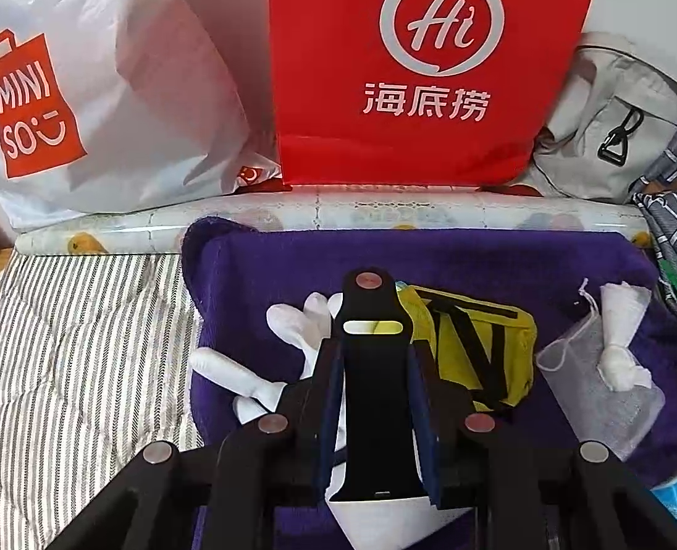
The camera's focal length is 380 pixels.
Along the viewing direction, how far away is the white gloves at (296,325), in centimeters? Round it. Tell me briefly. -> 21 centimetres.
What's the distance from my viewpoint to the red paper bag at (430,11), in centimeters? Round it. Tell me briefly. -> Depth: 19 centimetres.
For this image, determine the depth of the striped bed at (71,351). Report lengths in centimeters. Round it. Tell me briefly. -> Looks like 23 centimetres.
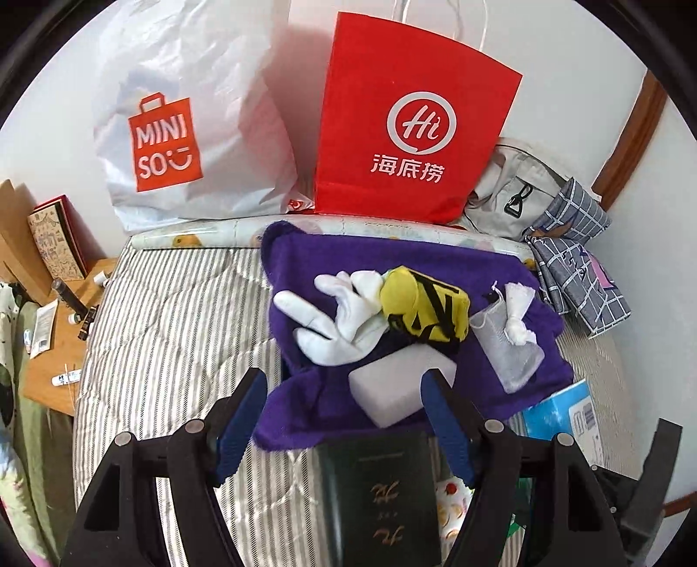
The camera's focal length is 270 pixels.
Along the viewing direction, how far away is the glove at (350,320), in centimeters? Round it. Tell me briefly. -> 23 centimetres.
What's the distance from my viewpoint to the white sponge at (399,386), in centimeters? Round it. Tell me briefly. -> Depth: 20 centimetres.
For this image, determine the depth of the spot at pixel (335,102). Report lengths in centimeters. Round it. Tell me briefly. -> Looks like 23 centimetres.
